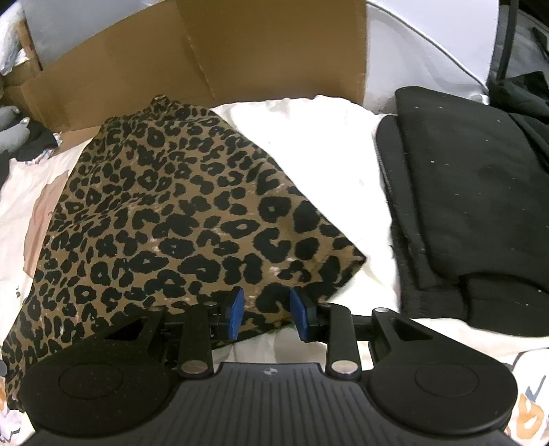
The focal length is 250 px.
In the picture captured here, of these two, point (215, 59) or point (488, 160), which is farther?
point (215, 59)

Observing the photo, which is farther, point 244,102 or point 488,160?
point 244,102

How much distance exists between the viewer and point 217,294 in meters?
0.171

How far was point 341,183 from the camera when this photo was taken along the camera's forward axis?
22.2 centimetres

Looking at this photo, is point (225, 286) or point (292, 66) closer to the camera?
point (225, 286)

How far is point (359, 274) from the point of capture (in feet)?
0.564

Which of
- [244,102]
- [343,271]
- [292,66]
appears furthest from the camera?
[244,102]

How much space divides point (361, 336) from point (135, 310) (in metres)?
0.156

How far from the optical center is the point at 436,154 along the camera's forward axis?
19.7cm

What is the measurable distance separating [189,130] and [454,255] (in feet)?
0.935

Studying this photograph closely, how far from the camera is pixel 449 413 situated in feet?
0.117

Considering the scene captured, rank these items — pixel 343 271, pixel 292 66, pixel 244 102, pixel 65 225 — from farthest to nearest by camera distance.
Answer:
1. pixel 244 102
2. pixel 292 66
3. pixel 65 225
4. pixel 343 271

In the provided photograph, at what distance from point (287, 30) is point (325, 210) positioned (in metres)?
0.242

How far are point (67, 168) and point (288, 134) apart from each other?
377 millimetres

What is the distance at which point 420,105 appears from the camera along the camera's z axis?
237mm

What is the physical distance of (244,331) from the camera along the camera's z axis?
0.504 feet

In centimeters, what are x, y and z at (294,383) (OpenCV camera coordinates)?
(0.5, 3.5, 5.4)

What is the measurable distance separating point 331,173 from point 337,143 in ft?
0.147

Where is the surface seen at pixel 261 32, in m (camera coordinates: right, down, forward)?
(-0.017, -0.264, 0.253)

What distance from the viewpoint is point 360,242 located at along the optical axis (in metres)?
0.185

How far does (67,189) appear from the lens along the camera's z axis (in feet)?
0.819

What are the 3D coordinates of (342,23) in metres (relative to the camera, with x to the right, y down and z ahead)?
(0.082, -0.258, 0.220)

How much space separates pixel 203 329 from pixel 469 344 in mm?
172
